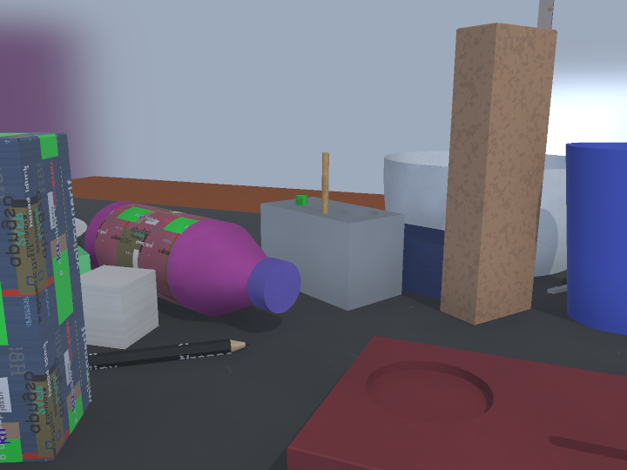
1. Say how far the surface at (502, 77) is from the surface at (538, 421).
196 mm
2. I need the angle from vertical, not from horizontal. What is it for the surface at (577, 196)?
6°
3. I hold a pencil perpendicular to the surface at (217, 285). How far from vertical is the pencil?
88°
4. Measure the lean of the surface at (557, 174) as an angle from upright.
0°
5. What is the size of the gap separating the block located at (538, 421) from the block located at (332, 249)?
102 mm
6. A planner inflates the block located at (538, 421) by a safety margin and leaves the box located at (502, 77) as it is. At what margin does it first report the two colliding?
97 mm
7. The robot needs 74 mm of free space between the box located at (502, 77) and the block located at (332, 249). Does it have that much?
no
